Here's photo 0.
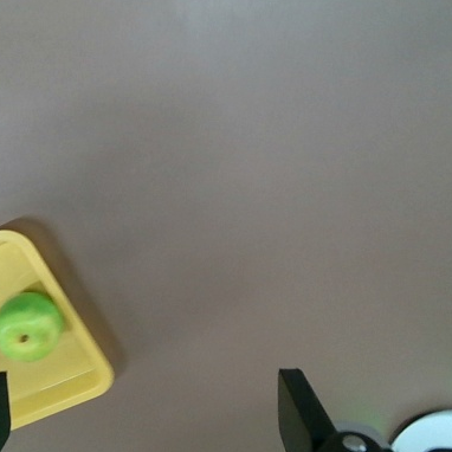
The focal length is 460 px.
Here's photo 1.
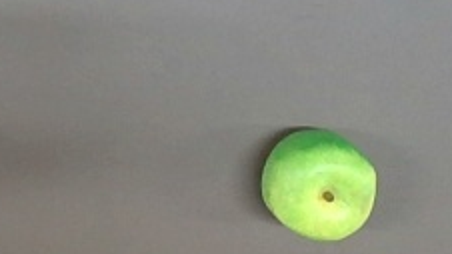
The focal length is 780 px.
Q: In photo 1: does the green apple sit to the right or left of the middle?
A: Right.
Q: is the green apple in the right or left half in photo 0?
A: Left.
